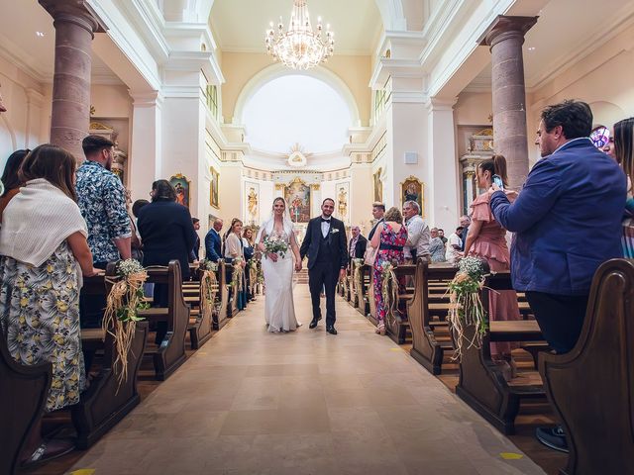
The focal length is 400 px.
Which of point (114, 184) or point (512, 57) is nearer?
point (114, 184)

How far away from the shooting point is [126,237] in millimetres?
3070

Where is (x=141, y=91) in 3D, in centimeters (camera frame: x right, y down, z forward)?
(-470, -391, 1064)

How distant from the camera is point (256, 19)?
1545 cm

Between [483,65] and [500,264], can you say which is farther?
[483,65]

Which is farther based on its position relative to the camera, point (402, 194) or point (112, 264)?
point (402, 194)

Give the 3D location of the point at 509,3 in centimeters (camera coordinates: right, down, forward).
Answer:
(338, -411, 699)

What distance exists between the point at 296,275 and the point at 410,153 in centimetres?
754

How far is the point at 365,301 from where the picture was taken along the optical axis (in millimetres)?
7074

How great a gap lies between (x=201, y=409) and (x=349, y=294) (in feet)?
21.6

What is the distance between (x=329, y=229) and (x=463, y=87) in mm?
7244

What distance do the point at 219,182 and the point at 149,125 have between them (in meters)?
6.33

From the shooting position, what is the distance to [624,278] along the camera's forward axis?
1543mm

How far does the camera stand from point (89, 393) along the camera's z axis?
2336mm

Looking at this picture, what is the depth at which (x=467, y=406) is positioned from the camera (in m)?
2.85

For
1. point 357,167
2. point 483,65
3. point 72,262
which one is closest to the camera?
point 72,262

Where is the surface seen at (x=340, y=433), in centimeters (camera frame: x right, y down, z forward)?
(14, 119, 242)

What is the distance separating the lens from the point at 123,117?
11305 mm

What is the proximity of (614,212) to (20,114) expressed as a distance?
1308cm

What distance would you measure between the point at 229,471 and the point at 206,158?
12.9m

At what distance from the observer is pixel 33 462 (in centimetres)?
204

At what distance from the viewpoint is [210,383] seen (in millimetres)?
3369

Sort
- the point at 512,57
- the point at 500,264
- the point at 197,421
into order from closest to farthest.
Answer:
the point at 197,421 < the point at 500,264 < the point at 512,57
